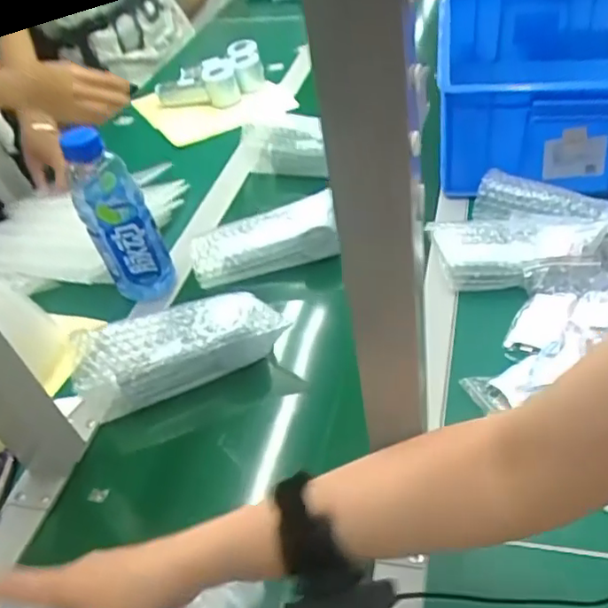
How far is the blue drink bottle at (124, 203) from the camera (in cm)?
68.6
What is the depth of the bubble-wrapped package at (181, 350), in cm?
61.9
